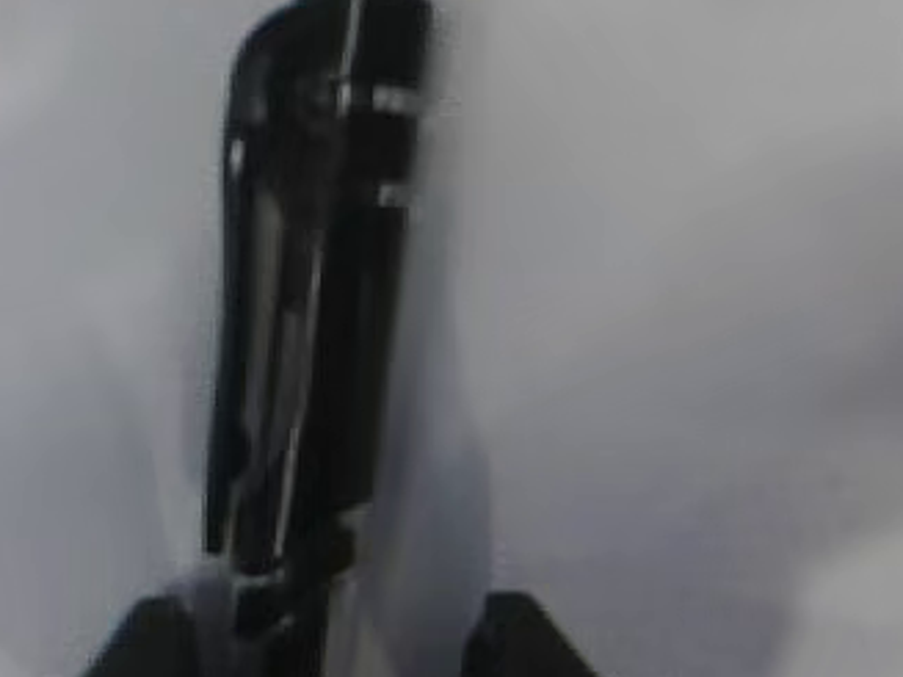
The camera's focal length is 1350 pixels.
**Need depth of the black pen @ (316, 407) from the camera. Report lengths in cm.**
11.2 cm

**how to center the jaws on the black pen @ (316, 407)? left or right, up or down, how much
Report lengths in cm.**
0.0 cm left, 2.3 cm up

